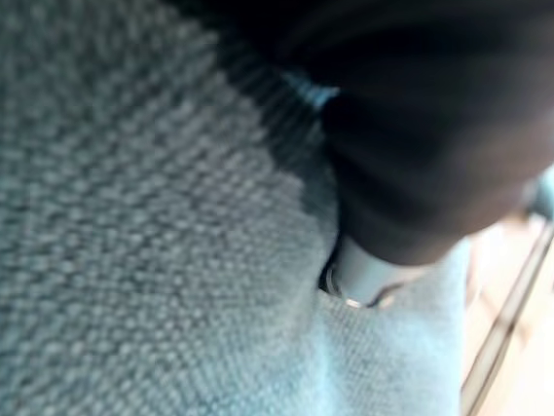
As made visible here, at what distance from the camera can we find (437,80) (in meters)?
0.05

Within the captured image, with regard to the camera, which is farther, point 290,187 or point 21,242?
point 290,187

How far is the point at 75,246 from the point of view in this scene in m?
0.05

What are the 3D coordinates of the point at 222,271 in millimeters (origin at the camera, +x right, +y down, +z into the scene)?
(-13, 15, 70)

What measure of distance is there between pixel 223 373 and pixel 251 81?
69 millimetres

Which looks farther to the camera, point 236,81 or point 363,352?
point 363,352

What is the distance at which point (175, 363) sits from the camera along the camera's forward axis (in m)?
0.07

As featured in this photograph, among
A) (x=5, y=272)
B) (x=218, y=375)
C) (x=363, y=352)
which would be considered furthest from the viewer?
(x=363, y=352)

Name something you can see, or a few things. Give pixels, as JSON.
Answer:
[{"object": "blue cushion", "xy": [132, 253]}]

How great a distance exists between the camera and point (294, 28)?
0.192 feet

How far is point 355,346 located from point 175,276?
2.68 inches

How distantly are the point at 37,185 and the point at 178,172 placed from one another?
22mm

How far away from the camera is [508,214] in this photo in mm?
60

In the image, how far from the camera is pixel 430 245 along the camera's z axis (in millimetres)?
68

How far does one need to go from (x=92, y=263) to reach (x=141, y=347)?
0.065 ft

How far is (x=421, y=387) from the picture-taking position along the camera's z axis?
0.381 ft

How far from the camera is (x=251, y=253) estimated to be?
0.07 meters

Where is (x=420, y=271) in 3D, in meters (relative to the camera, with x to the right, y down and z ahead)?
(0.036, 0.016, 0.074)
